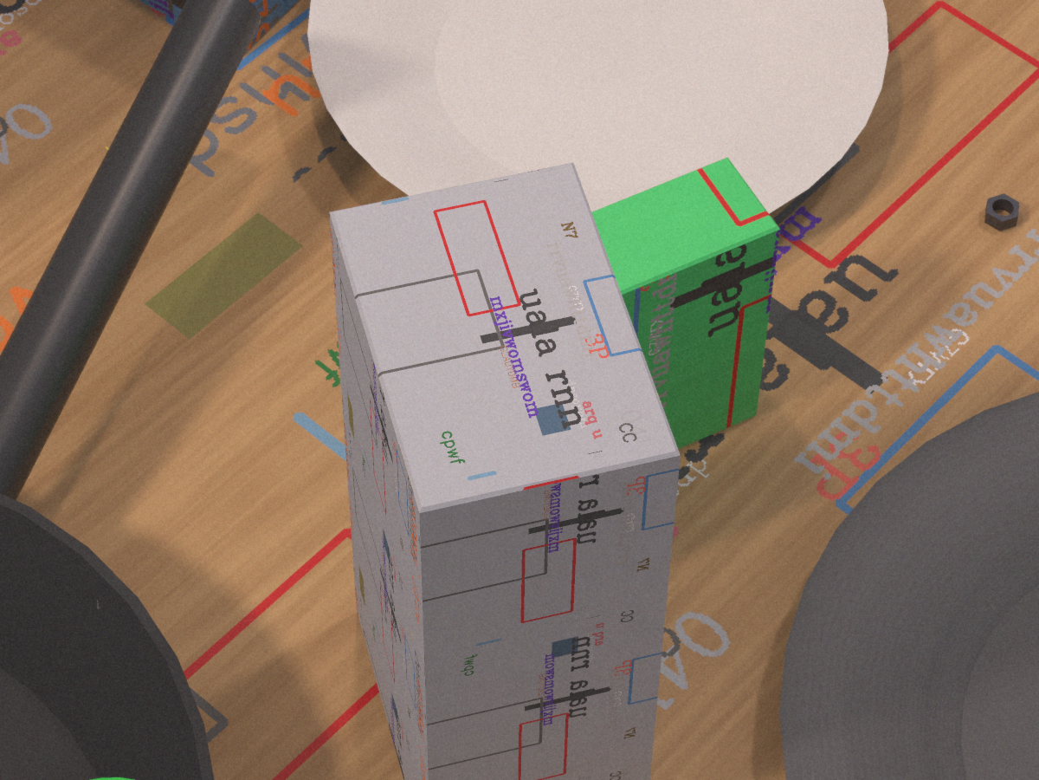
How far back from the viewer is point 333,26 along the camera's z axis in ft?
3.030

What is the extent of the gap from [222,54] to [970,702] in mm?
279

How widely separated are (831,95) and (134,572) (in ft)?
0.859

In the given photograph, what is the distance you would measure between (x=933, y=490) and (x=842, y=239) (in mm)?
103

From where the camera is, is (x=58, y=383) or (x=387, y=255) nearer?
(x=387, y=255)

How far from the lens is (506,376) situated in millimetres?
653

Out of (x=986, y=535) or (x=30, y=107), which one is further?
(x=30, y=107)

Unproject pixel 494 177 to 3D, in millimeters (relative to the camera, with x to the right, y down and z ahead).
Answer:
(-8, -65, 906)

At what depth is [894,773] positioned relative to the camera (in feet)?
2.573

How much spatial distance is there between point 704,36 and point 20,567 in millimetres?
292

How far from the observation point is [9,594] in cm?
79.9

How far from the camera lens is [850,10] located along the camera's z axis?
3.054 ft

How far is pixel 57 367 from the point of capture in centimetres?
81.2

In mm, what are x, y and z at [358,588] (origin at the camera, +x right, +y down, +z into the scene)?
(-44, 54, 805)

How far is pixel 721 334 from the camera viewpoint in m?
0.819

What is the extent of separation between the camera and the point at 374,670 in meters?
0.809
